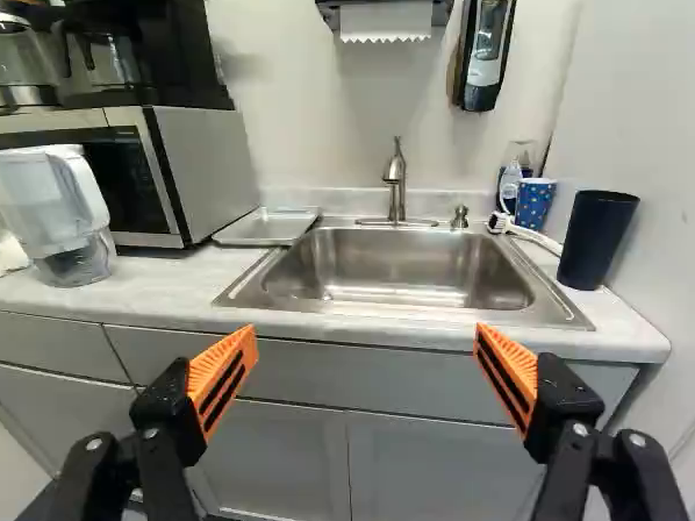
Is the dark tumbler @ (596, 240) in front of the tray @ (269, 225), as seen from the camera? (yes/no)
Yes
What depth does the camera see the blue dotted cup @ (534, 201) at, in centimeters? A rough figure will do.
Approximately 70 centimeters
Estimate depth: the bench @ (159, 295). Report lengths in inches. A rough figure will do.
Approximately 21 inches
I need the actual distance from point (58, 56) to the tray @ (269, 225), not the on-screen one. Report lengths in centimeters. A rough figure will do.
Approximately 58 centimeters
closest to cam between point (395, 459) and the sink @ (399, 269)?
Point (395, 459)
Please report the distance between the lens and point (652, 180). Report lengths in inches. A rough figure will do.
Approximately 16 inches
